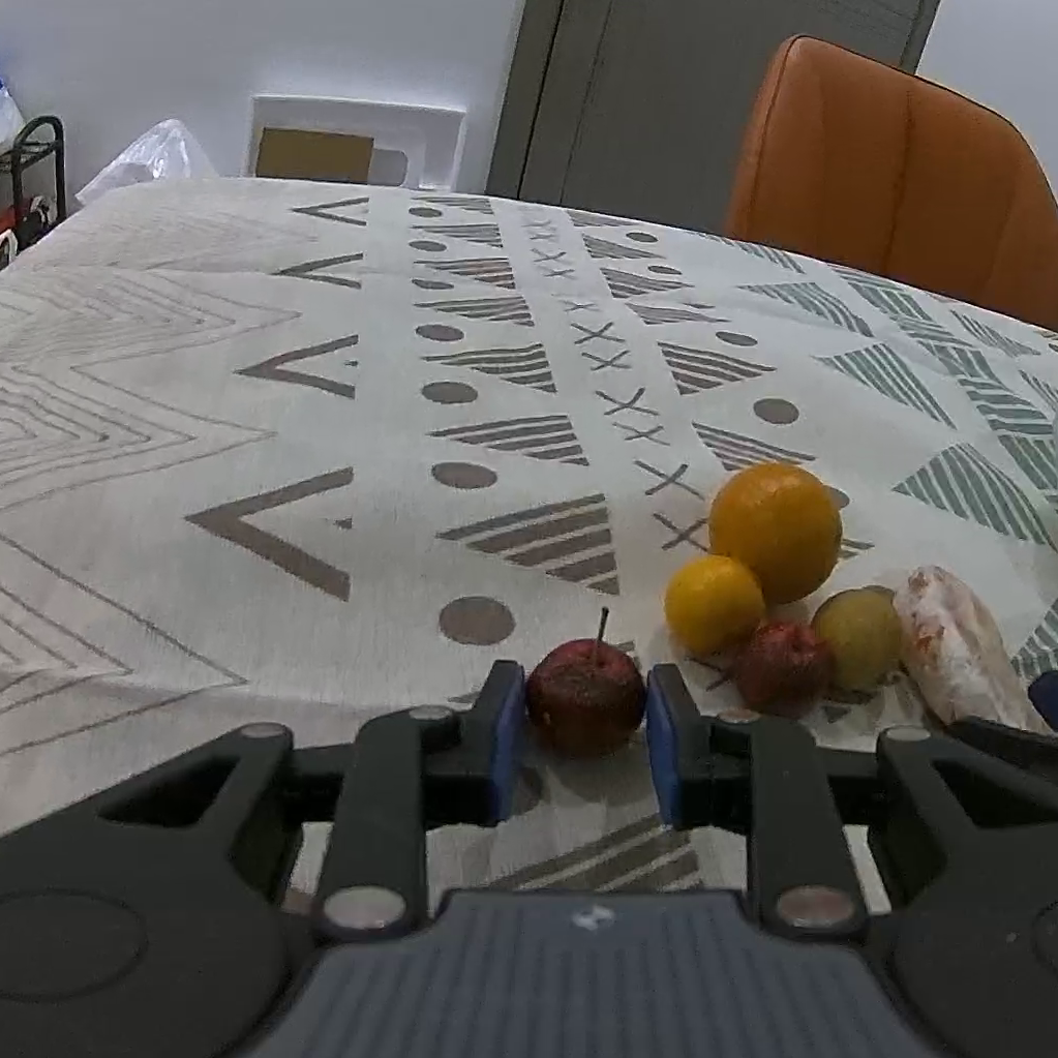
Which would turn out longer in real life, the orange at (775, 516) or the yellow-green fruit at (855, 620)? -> The orange.
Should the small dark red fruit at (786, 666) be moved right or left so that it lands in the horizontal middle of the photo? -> Left.
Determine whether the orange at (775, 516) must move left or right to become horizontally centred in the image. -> Left.
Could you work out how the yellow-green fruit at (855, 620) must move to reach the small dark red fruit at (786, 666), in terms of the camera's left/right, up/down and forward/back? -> 22 mm to the left, 9 mm down, 12 mm back.
